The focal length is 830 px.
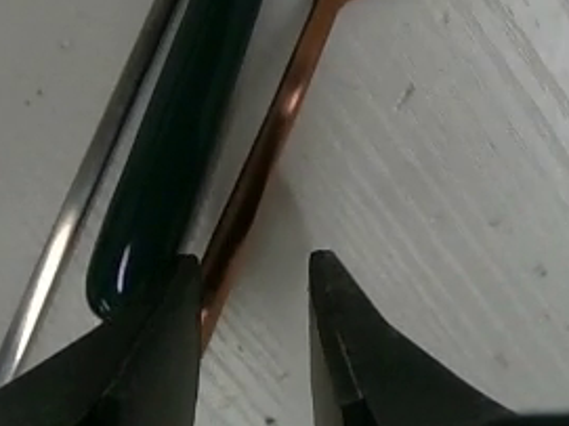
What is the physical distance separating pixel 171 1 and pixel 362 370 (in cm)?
8.6

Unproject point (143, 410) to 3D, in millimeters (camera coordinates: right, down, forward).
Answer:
(-16, 22, 95)

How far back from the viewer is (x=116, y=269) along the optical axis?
0.15 m

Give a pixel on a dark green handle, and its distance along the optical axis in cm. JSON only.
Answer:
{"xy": [190, 116], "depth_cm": 15.1}

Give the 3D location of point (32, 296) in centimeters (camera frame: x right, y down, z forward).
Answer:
(-5.1, 1.7, 17.0)

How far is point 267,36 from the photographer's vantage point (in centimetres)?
15.1

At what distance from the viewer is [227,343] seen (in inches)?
6.70

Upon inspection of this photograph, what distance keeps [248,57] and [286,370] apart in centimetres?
6.4

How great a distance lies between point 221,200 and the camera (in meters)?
0.16

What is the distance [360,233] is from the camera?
0.529 ft

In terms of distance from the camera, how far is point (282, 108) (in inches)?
6.02

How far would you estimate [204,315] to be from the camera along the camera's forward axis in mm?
165

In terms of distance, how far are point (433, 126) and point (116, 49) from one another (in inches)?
2.39

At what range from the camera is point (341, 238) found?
0.16 m

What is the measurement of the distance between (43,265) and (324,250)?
0.06 m

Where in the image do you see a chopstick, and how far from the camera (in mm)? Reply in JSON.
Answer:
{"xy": [93, 158], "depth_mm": 160}

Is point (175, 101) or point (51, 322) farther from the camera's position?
point (51, 322)
